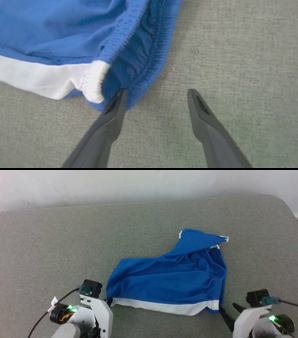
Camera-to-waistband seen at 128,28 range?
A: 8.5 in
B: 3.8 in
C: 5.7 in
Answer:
B
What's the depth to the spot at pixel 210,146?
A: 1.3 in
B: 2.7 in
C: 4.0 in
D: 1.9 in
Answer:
B
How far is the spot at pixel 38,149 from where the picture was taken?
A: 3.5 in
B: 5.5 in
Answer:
B
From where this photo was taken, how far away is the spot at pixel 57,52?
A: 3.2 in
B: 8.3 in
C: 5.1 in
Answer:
C
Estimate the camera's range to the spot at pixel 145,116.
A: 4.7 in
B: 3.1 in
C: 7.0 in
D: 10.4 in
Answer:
A
